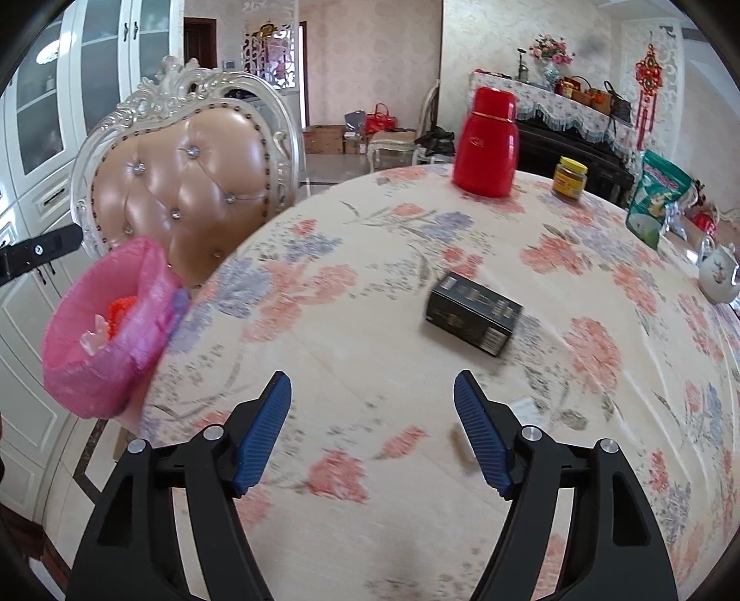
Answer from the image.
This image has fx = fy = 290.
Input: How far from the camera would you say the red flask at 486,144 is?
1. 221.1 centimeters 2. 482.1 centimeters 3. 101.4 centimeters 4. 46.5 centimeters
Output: 4
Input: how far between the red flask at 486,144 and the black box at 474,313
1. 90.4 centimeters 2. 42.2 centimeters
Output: 2
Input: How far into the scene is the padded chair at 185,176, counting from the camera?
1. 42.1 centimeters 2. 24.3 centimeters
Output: 1
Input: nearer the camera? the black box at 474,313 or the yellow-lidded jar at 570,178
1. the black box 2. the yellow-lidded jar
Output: 1
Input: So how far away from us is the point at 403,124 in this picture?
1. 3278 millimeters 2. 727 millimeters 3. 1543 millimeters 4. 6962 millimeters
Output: 1
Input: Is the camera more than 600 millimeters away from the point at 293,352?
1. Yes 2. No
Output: 2
